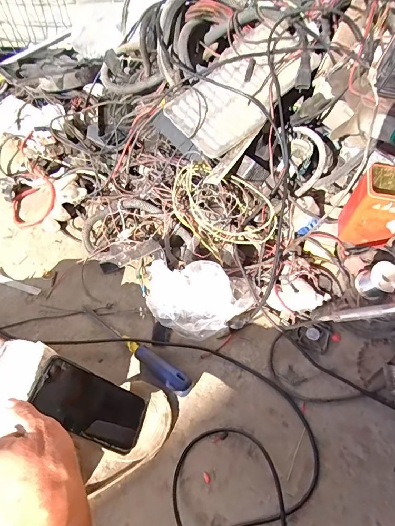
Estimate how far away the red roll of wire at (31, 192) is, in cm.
80.0
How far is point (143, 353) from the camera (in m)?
0.58
